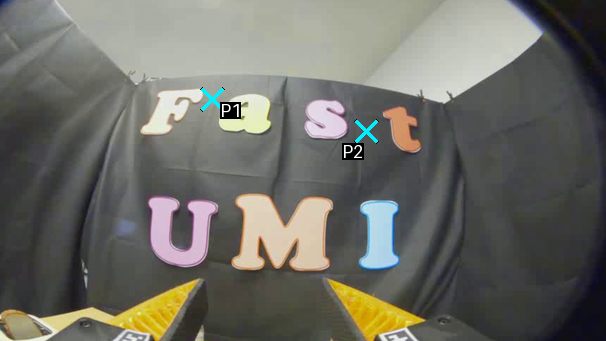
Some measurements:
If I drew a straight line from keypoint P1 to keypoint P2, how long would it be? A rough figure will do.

around 750 mm

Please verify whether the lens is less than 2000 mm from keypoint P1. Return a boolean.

true

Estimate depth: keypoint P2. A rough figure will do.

around 1030 mm

